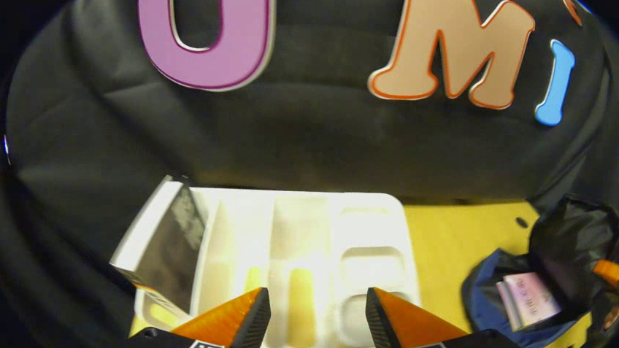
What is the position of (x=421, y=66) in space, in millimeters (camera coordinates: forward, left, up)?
(268, -153, 174)

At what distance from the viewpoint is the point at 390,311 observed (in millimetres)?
100

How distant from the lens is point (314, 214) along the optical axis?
1.148 ft

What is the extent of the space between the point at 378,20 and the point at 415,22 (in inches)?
1.94

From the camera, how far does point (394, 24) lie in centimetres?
23.5

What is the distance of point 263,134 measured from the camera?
0.366m

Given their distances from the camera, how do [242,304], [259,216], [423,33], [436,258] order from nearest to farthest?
[242,304]
[423,33]
[259,216]
[436,258]

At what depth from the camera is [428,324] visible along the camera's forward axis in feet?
0.260

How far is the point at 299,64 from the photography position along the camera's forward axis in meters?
0.283

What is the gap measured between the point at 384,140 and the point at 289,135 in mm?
156

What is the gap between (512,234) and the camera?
0.501 metres

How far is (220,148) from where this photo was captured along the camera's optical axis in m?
0.384

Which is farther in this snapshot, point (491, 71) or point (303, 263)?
point (303, 263)

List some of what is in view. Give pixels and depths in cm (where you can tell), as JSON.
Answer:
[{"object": "yellow wooden table", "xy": [461, 238], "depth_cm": 50.6}, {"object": "navy schoolbag", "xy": [483, 293]}, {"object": "dark-covered book", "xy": [173, 254], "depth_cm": 22.6}, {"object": "pink book", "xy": [531, 298]}, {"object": "white bookshelf", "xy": [301, 254]}]

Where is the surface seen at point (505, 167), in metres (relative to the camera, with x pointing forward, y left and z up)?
(0.444, -0.498, 0.032)

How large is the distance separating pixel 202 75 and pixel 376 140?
0.290 m

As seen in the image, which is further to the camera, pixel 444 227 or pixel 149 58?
pixel 444 227

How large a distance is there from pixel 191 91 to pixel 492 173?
662 mm
